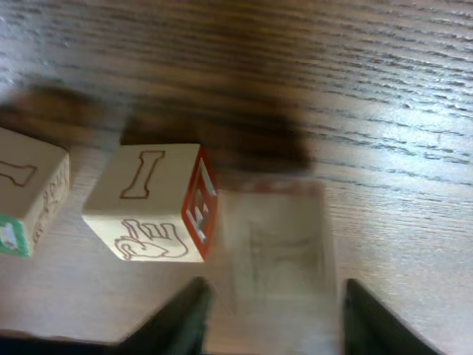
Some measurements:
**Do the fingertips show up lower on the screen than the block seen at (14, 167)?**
Yes.

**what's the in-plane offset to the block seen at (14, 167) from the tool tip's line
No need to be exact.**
82 mm to the left and 32 mm up.

